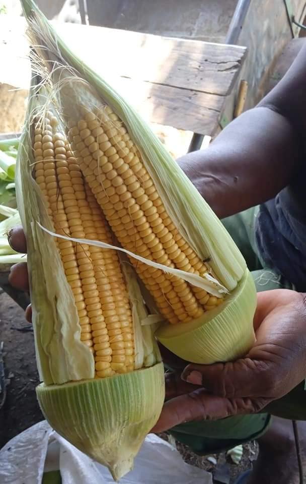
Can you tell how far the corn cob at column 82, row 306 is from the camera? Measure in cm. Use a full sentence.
In camera coordinates, the corn cob at column 82, row 306 has a depth of 34.5 centimeters.
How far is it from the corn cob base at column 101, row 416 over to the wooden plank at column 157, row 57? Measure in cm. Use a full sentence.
A string stretched from the corn cob base at column 101, row 416 to the wooden plank at column 157, row 57 would measure 58.4 centimeters.
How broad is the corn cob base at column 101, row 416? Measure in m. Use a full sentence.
The span of the corn cob base at column 101, row 416 from edge to edge is 0.067 meters.
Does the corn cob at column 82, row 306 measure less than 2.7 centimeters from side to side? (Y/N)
N.
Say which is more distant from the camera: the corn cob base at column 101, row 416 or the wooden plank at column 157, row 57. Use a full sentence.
Comparing the corn cob base at column 101, row 416 with the wooden plank at column 157, row 57, the object at greater depth is the wooden plank.
